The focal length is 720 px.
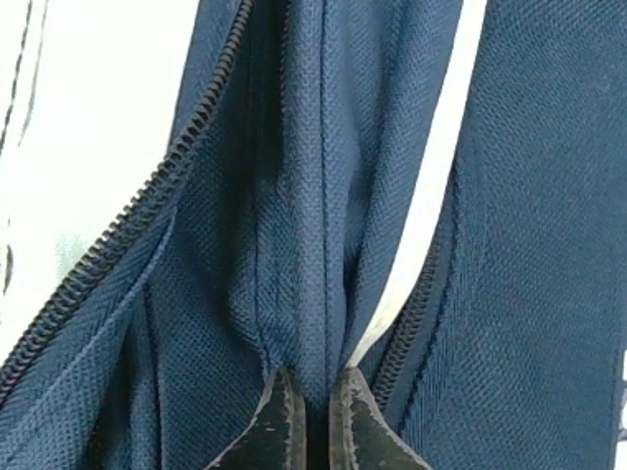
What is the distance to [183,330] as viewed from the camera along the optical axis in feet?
0.47

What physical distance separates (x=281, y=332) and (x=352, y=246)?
0.02 metres

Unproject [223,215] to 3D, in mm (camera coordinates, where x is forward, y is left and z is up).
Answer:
(147, 18, 4)

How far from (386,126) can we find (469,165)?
0.05 metres

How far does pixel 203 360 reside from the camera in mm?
143

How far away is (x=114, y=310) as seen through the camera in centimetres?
12.6

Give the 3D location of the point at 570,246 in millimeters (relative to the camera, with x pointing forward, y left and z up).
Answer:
(190, -69, -3)

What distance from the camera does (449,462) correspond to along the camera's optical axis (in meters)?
0.17

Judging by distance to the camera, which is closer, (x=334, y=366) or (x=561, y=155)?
(x=334, y=366)

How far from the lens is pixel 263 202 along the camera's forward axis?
0.483 feet

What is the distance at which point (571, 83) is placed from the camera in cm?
19.1

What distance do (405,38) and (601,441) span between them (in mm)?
120

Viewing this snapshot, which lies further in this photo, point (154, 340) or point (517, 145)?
point (517, 145)

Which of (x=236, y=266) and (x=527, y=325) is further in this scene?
(x=527, y=325)

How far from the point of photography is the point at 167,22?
0.431ft

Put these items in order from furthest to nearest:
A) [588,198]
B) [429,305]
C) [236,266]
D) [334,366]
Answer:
[588,198]
[429,305]
[236,266]
[334,366]

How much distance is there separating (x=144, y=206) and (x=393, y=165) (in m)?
0.05

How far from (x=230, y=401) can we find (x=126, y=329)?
0.091 ft

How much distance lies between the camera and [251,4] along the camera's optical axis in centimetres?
13.6

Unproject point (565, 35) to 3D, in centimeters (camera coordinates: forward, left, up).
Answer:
(19.0, -6.6, 5.2)

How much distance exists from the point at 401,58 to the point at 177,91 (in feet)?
0.15

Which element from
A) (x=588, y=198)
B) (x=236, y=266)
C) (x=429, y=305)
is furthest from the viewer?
(x=588, y=198)

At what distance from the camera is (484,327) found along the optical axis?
7.04 inches
